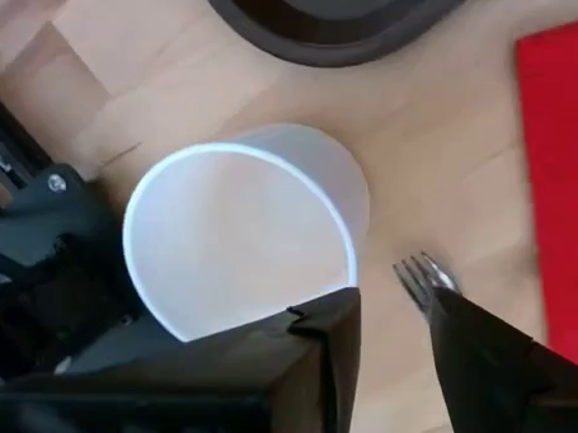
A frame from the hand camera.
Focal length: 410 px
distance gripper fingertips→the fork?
13.9 cm
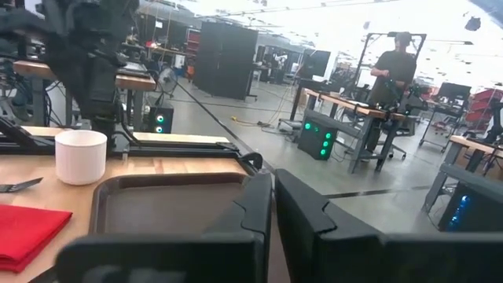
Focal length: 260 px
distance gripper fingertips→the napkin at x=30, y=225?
42.9 cm
